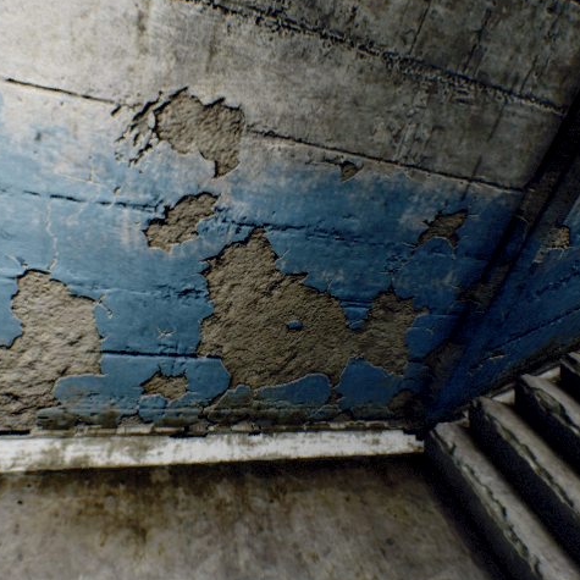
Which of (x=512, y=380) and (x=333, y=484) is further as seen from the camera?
(x=512, y=380)

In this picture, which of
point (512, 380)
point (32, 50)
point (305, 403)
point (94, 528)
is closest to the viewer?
point (32, 50)

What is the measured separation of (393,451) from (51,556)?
1.76 meters

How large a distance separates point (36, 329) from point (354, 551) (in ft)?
5.49

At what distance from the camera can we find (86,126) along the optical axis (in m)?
1.14

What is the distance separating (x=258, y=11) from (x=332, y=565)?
2.15 m

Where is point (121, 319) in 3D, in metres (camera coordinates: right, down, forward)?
(-0.69, 0.11, 1.53)

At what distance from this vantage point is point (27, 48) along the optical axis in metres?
1.00

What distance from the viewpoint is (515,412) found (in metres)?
2.49

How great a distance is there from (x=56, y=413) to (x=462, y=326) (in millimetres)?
1975

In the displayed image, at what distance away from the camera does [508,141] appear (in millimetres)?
1646

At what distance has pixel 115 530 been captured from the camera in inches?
64.0

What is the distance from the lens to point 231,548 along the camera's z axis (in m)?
1.72

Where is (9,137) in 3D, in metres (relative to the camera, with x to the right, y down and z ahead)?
(-0.86, -0.47, 1.09)

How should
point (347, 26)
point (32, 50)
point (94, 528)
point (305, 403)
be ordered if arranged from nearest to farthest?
point (32, 50) < point (347, 26) < point (94, 528) < point (305, 403)

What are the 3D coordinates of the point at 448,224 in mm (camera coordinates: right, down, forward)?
(692, -300, 1779)

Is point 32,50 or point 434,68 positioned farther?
point 434,68

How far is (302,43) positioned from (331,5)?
5.5 inches

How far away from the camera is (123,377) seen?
5.54ft

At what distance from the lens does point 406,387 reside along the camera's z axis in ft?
7.51

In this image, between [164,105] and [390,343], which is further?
[390,343]

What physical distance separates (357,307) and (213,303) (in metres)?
0.68

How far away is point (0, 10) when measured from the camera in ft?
3.07
